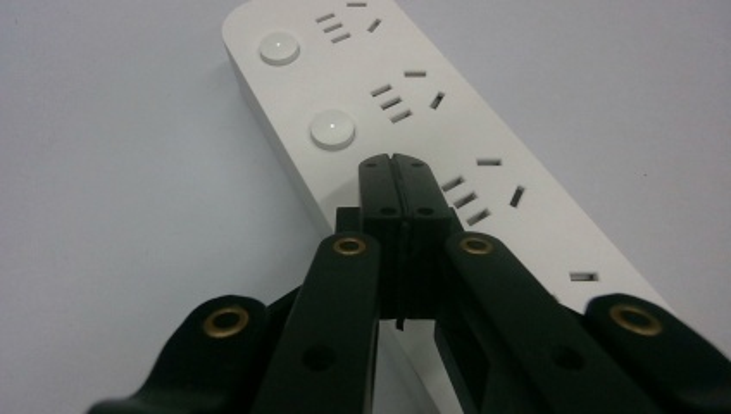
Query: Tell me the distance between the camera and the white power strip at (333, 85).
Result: ~5 in.
